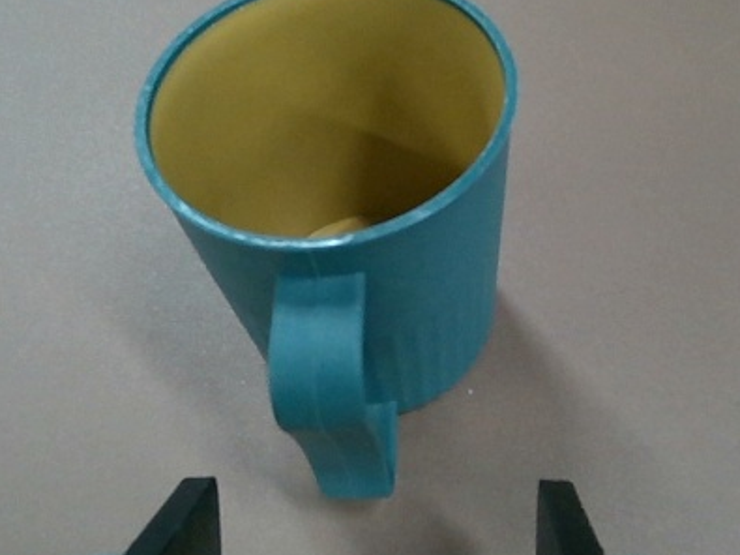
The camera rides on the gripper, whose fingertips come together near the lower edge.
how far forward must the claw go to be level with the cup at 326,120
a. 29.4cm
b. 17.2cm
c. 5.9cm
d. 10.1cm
c
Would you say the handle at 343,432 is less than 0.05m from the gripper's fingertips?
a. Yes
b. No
a
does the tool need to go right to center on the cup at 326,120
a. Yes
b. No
b
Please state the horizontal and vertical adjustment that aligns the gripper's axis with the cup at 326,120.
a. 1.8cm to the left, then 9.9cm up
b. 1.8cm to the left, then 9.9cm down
a
